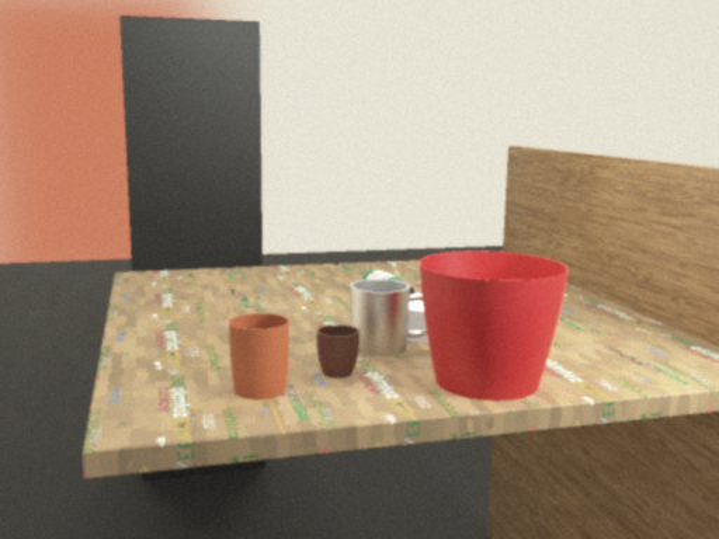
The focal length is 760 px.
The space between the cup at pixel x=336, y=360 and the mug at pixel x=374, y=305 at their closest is 52mm.
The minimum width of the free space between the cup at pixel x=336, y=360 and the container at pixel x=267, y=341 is 48mm.
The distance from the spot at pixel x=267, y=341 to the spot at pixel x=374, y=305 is 203mm.
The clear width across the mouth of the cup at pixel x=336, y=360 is 48mm.
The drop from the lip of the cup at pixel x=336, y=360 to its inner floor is 54mm.
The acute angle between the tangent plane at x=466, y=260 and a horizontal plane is 86°.
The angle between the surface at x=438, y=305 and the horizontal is 82°.
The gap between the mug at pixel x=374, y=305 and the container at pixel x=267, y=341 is 146mm.
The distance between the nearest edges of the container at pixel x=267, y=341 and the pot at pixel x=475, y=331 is 160mm.
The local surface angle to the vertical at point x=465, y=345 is 10°.
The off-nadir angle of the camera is 78°.
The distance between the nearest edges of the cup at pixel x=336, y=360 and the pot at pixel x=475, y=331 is 83mm.
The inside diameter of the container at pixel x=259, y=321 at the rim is 67mm.
